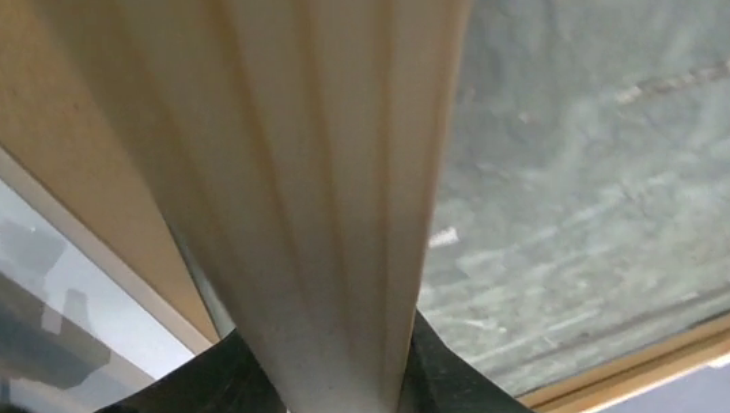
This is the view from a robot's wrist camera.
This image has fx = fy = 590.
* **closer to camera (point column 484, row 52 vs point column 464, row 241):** Point column 484, row 52
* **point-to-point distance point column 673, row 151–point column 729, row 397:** 403 mm
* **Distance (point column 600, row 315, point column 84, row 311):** 279 mm
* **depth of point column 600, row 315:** 333 mm
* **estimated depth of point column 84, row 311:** 151 mm
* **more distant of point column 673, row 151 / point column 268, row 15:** Point column 673, row 151
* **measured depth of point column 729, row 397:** 488 mm
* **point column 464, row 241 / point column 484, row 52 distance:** 83 mm
